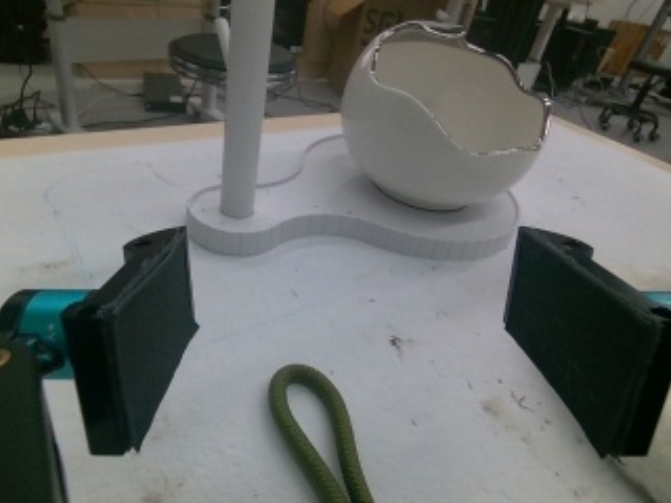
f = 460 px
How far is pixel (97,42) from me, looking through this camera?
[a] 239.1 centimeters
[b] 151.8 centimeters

b

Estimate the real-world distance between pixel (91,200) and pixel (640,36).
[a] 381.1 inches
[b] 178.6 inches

b

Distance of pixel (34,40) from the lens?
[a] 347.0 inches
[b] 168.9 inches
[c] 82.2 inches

c

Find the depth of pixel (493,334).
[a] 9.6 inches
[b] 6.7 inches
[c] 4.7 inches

a

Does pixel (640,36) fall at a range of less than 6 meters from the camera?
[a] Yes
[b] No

a

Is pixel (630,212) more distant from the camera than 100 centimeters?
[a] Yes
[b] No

b

